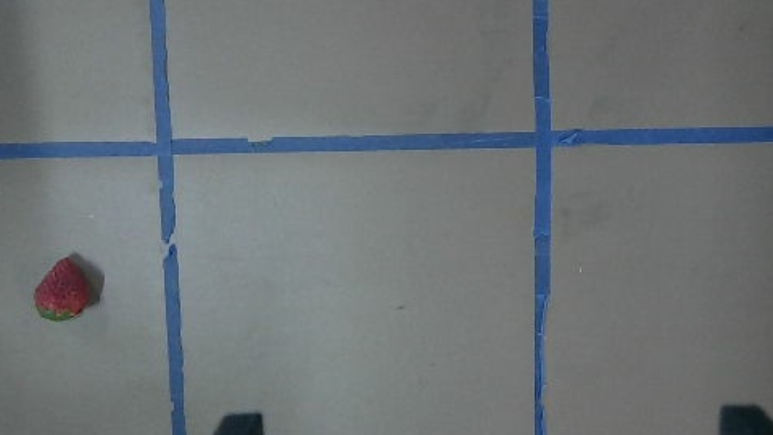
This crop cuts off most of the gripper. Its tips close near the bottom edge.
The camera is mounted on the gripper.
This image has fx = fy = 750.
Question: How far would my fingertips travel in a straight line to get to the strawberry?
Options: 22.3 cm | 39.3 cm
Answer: 39.3 cm

